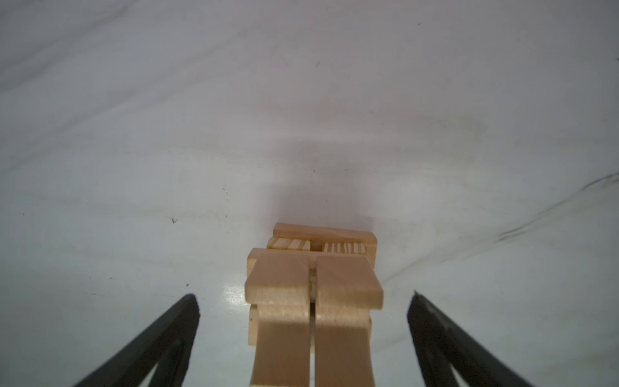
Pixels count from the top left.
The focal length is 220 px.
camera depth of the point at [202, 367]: 0.191 meters.
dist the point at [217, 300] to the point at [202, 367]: 0.063 meters.
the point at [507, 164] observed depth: 0.156 meters.
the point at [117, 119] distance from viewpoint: 0.167 meters.
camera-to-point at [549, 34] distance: 0.144 meters.
